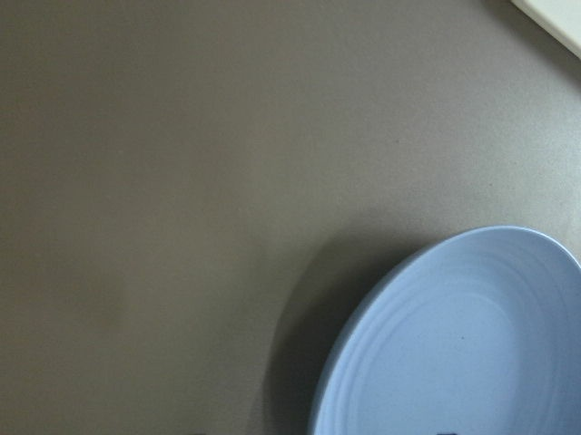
the round blue plate @ 454,353 depth from viewpoint ... 26.8cm
distance camera to the spot at pixel 140,324 ... 19.0cm
